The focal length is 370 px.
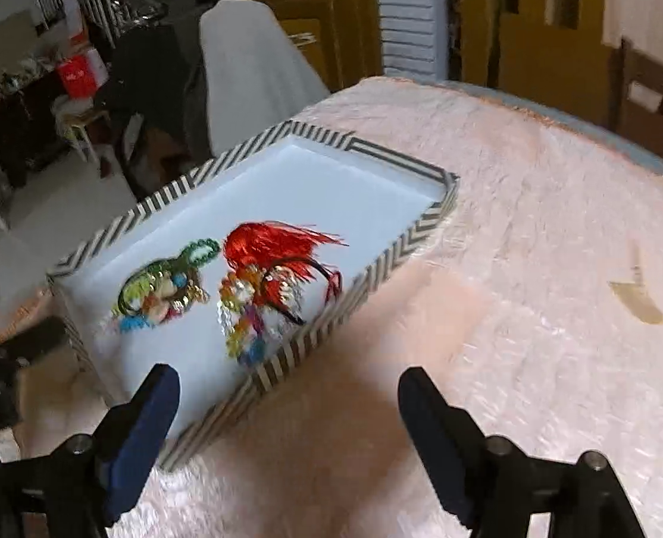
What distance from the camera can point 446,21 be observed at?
94.8cm

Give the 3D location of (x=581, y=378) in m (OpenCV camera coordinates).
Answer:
(0.181, 0.075, 0.207)

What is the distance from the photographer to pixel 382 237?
1.021 feet

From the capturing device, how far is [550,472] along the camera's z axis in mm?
68

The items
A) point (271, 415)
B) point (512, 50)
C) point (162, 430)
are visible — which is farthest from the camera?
point (512, 50)

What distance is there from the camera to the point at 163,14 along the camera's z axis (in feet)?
4.807

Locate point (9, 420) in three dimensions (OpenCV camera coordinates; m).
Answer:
(-0.128, 0.063, 0.095)

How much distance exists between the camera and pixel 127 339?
252mm

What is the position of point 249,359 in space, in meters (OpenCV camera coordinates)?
(-0.054, 0.061, 0.235)

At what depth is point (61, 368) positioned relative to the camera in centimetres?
23.5

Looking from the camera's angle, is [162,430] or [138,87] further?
[138,87]

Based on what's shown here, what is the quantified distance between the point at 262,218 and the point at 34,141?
10.910 ft

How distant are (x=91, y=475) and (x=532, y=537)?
217 mm

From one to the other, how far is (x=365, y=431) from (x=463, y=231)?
7.82 inches

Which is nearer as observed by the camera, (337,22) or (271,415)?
(271,415)

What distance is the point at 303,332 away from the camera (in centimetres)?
21.1

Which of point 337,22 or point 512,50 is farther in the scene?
point 337,22

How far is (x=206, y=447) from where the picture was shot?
0.634 ft

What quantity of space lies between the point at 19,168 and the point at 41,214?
96.3 centimetres

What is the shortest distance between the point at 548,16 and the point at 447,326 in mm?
1002

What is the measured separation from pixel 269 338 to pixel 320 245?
0.099 m

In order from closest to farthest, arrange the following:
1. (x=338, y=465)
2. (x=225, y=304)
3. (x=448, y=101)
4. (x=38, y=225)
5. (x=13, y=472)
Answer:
1. (x=13, y=472)
2. (x=338, y=465)
3. (x=225, y=304)
4. (x=448, y=101)
5. (x=38, y=225)

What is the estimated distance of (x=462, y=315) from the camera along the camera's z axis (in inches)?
9.97
